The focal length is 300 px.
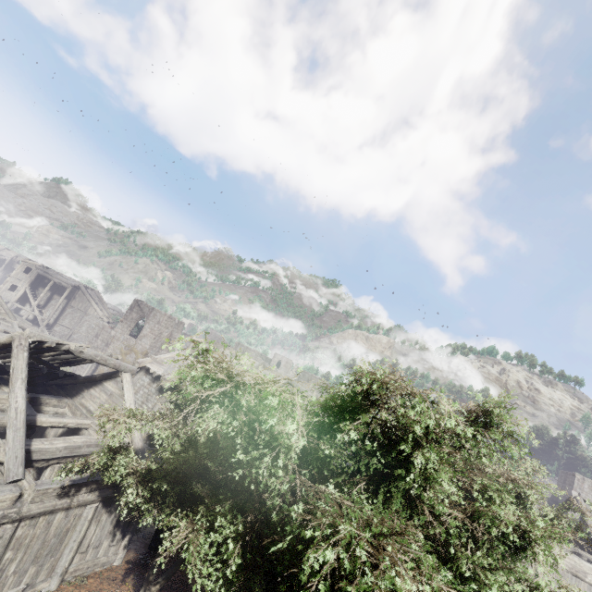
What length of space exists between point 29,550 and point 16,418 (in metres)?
3.78

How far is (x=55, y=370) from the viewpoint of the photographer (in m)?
14.6

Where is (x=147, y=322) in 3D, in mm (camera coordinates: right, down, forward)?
(-17696, 3142, 35281)

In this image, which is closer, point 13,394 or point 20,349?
point 13,394

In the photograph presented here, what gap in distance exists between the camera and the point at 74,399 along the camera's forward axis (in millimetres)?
15133

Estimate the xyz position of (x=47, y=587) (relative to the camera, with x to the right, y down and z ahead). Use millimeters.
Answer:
(-7879, 9259, 9391)

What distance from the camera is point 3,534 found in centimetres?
793

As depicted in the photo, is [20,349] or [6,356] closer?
[20,349]

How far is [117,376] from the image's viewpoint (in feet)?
48.8

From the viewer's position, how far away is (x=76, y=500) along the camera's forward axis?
9.47 m

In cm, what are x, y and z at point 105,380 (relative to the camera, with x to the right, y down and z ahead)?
(-966, 430, 1504)

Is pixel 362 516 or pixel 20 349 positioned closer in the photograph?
pixel 362 516

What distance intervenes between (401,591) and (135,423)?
8278 mm

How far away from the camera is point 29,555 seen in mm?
8672

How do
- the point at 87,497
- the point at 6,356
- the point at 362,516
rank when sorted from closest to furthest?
the point at 362,516, the point at 87,497, the point at 6,356

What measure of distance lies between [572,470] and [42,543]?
89580 mm

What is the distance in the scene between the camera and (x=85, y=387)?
50.1 ft

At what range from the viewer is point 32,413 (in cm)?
1215

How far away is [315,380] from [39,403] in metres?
41.5

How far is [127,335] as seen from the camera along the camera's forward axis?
116 feet

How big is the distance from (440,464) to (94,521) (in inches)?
473

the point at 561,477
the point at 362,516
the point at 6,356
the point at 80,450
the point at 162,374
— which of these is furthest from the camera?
the point at 561,477

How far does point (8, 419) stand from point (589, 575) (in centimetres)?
2555
